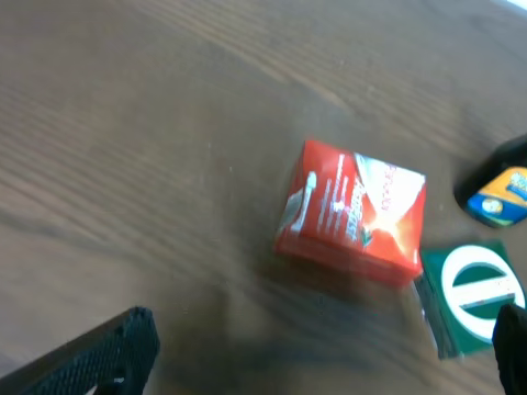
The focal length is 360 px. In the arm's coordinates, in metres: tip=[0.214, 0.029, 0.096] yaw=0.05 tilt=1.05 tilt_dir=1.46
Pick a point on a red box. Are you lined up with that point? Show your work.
Red box: pixel (351, 224)
Going straight down, the gripper lands at: (256, 373)
Offset right in the image: about 0.042 m
Offset up in the image: about 0.076 m
Image right, in the arm's axes = (cos(yaw), sin(yaw)) = (cos(0.05), sin(0.05)) = (0.999, 0.050)
Image up, in the arm's axes = (-sin(yaw), cos(yaw)) = (-0.050, 0.999)
Move = offset right * image right + offset up * image up = 0.042 * (0.999, 0.050) + 0.076 * (-0.050, 0.999) = (0.038, 0.078) m
New position = tip + move = (0.214, 0.029) + (0.038, 0.078) = (0.252, 0.107) m
Distance to move = sqrt(0.038^2 + 0.078^2) = 0.087 m
Lined up (within 0.02 m)? 0.087 >= 0.02, so no
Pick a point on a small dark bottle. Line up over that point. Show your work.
Small dark bottle: pixel (525, 176)
Going straight down, the gripper lands at: (256, 373)
Offset right in the image: about 0.152 m
Offset up in the image: about 0.115 m
Image right, in the arm's axes = (cos(yaw), sin(yaw)) = (cos(0.05), sin(0.05)) = (0.999, 0.050)
Image up, in the arm's axes = (-sin(yaw), cos(yaw)) = (-0.050, 0.999)
Move = offset right * image right + offset up * image up = 0.152 * (0.999, 0.050) + 0.115 * (-0.050, 0.999) = (0.146, 0.122) m
New position = tip + move = (0.214, 0.029) + (0.146, 0.122) = (0.360, 0.151) m
Distance to move = sqrt(0.146^2 + 0.122^2) = 0.190 m
Lined up already (within 0.02 m)? 0.190 >= 0.02, so no
